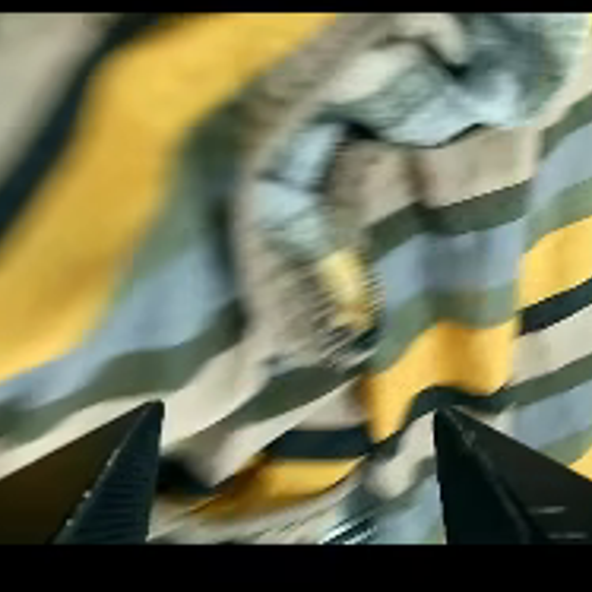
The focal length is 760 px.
**Question:** Say whether pixel [324, 216] sits closer to the lens than pixel [11, 501] does.
**Answer:** no

**Question:** Please tell me whether pixel [58, 226] or pixel [286, 425] is farther from the camera.
**Answer:** pixel [286, 425]

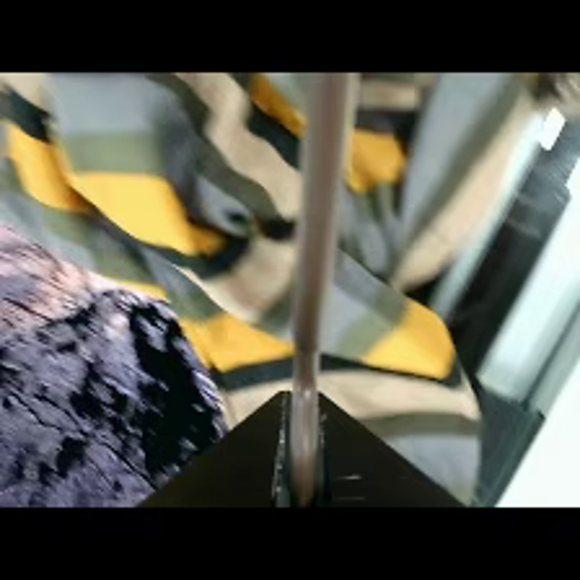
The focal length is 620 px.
**Question:** Say whether pixel [469, 226] sits closer to the lens than pixel [159, 198] does.
**Answer:** no

**Question:** Please tell me whether pixel [97, 363] or pixel [464, 229] is farther from the camera.
**Answer:** pixel [97, 363]

